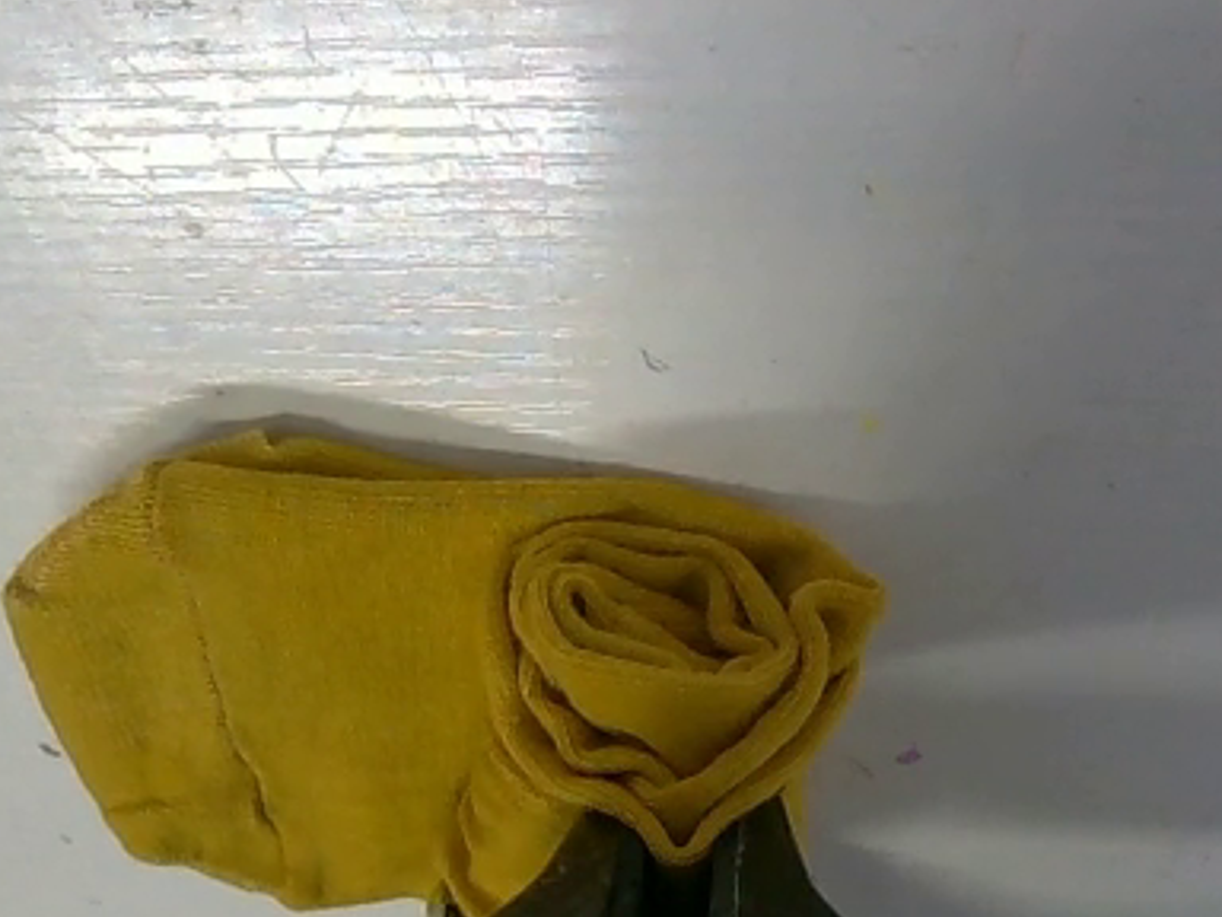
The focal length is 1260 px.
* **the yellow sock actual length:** 9.7 cm.
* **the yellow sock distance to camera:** 15.0 cm.
